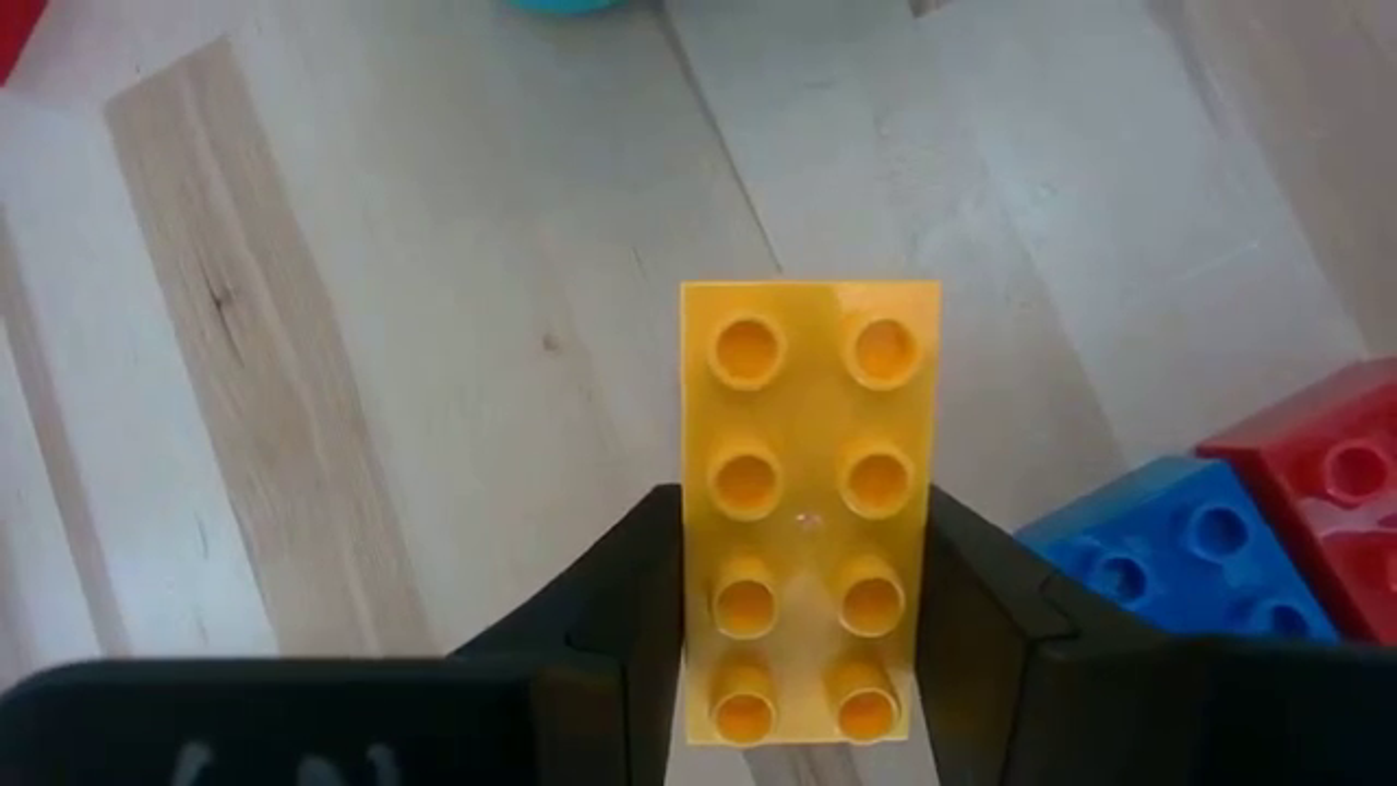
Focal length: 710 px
[request] To reach the blue block at column 1166, row 538 starting at the yellow block at column 808, row 372, which would be the wrong way to move in the image, left or right?
[reply] left
[request] Moving the red studded plastic brick at column 1312, row 450 only sideways to close the gap with the yellow block at column 808, row 372, does it go left or right?
[reply] left
[request] Does the red studded plastic brick at column 1312, row 450 come before or after the image centre in a left-to-right scan?
[reply] after
